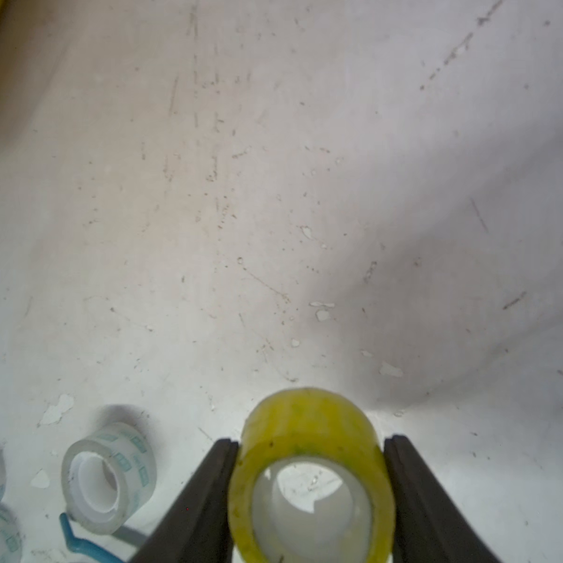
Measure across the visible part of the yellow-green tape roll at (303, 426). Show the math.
Actual size ≈ 3.3 cm
Edge pixels: (232, 475), (387, 475)
Size in pixels = 387 − 232 = 155 px
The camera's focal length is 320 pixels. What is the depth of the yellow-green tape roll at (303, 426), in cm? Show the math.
Depth = focal length × actual size ÷ size in pixels = 320 × 3.3 ÷ 155 = 6.8 cm
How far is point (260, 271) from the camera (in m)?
0.15
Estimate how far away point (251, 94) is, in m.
0.15
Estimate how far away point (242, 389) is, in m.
0.16
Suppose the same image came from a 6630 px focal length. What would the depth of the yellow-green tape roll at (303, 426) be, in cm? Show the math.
Depth = focal length × actual size ÷ size in pixels = 6630 × 3.3 ÷ 155 = 141.2 cm
